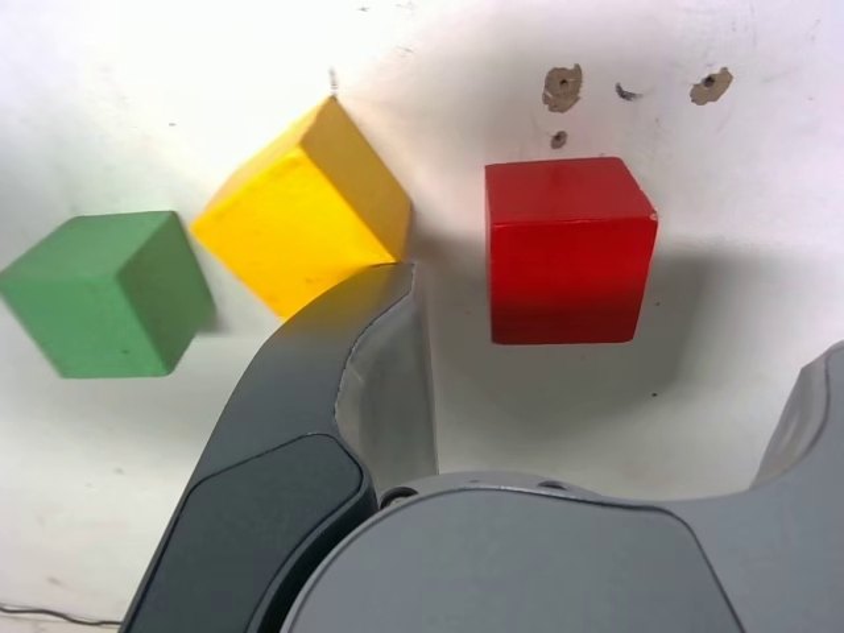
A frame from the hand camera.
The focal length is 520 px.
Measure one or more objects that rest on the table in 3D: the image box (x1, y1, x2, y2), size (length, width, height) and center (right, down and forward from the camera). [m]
1. red cube: [485, 157, 658, 344]; [0.039, 0.038, 0.041]; [0.038, -0.021, 0.149] m

